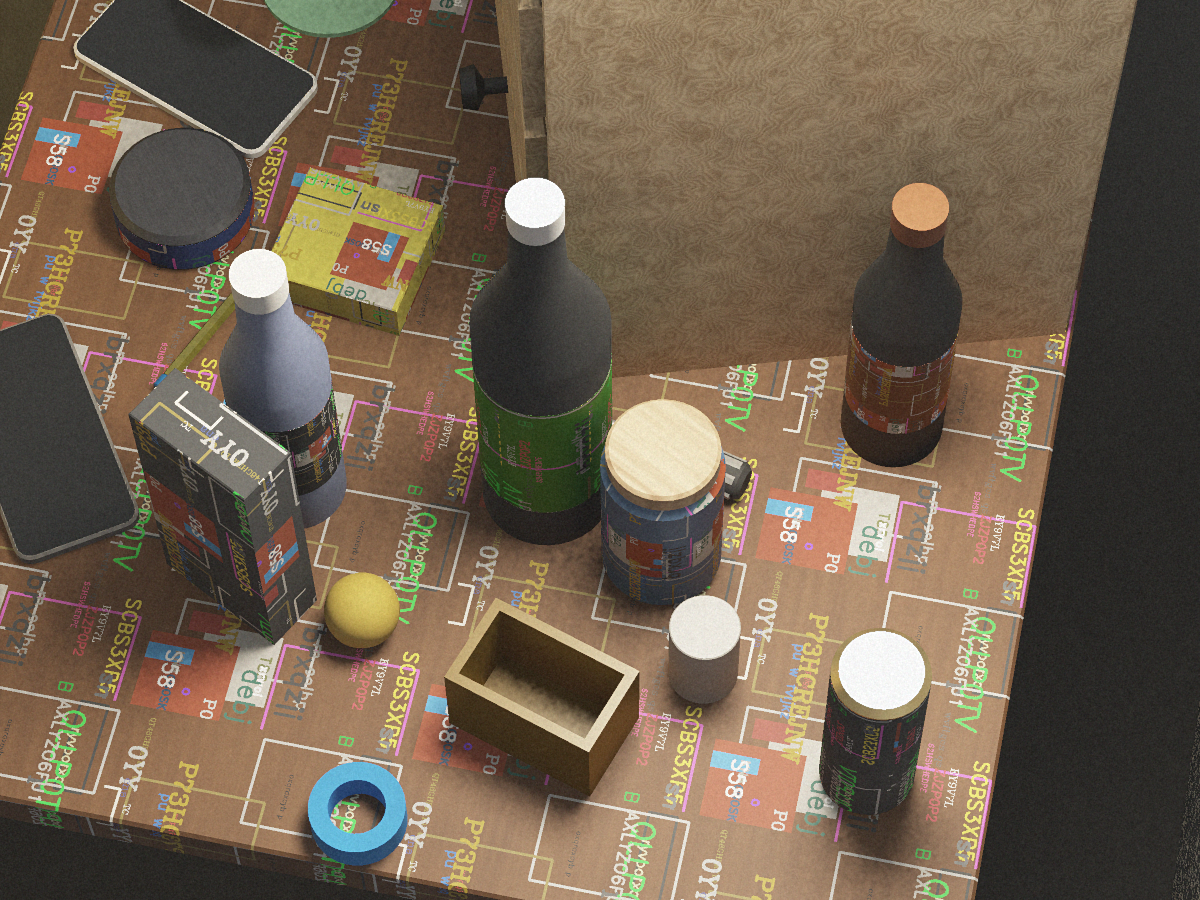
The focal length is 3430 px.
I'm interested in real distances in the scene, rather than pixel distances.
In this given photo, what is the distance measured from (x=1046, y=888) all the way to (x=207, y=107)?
106.3 cm

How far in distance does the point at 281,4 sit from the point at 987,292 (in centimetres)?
49.6

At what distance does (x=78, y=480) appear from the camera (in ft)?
6.53

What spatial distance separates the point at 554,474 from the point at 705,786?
192mm

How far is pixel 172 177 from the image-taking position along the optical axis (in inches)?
81.07

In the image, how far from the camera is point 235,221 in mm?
2050

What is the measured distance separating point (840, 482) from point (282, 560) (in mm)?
336

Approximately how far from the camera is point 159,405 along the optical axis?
182.1 cm

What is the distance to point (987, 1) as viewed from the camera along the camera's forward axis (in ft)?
5.71

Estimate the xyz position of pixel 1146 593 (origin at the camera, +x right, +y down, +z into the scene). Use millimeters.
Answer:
(464, 122, 2912)

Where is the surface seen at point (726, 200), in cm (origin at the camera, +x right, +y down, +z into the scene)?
(6.9, -13.7, 187.5)

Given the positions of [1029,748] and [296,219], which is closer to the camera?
[296,219]

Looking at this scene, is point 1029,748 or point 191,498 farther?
point 1029,748

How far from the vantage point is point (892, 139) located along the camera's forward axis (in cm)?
184.1

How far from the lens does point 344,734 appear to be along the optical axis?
6.293ft

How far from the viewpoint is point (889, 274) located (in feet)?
6.08

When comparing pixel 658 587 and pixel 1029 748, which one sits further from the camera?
pixel 1029 748
